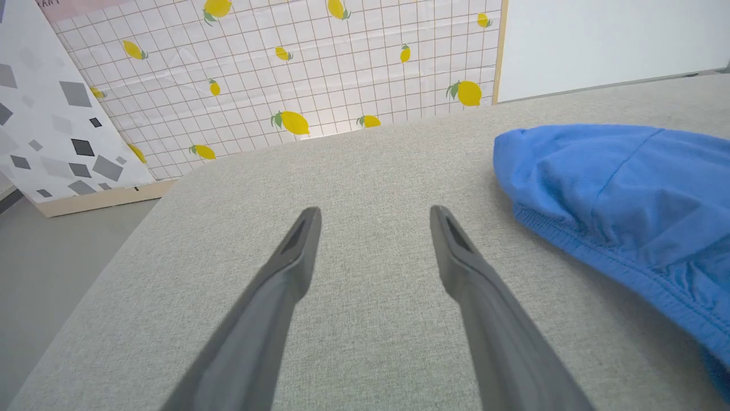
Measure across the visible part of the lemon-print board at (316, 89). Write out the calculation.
Real size ≈ 125.6 cm
Edges: (92, 89), (492, 89)
Size in pixels = 492 − 92 = 400 px
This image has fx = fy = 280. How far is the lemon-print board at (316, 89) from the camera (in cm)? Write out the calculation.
Depth = focal length × real size / size in pixels = 280 × 125.6 / 400 = 87.9 cm
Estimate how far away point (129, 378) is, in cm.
18.8
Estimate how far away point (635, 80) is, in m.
1.113
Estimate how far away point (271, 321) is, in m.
0.065
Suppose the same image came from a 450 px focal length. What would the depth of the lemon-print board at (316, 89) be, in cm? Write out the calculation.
Depth = focal length × real size / size in pixels = 450 × 125.6 / 400 = 141.3 cm
